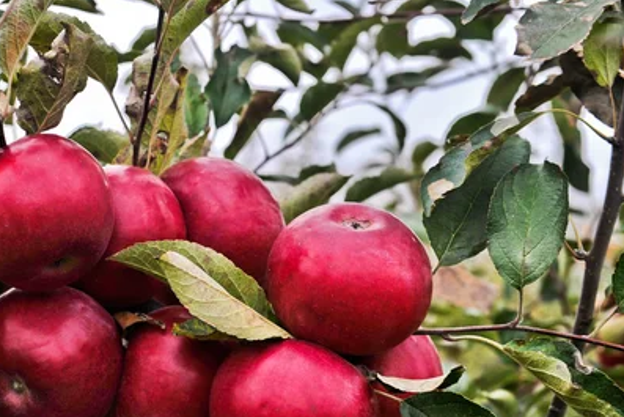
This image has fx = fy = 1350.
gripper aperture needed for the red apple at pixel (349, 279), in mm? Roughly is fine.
75 mm
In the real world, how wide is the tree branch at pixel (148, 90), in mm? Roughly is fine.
4 mm
